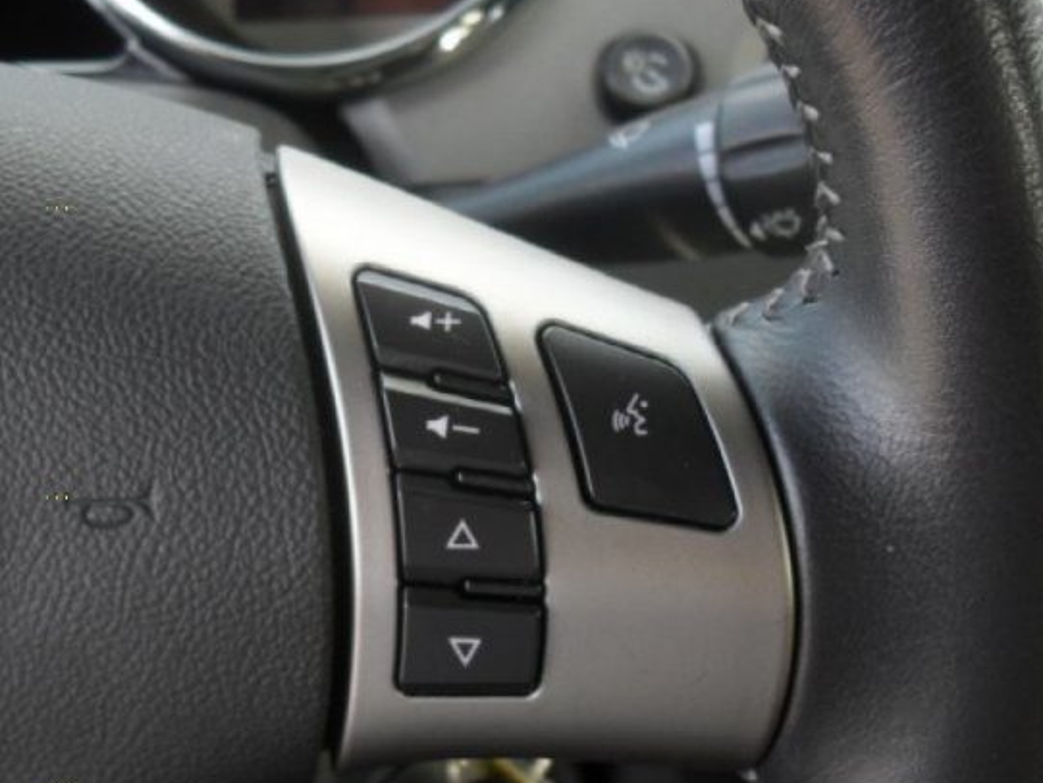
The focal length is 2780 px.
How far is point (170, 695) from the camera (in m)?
0.339
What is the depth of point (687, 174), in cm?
45.5
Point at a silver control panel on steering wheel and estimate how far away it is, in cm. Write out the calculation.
Location: (534, 498)
Edge pixels: (292, 151), (685, 758)
Apparent span = √((685 - 292)² + (758 - 151)²) = 723 px
Real span ≈ 8.9 cm
Depth = focal length × real span / apparent span = 2780 × 8.9 / 723 = 34.2 cm
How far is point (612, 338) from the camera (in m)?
0.353
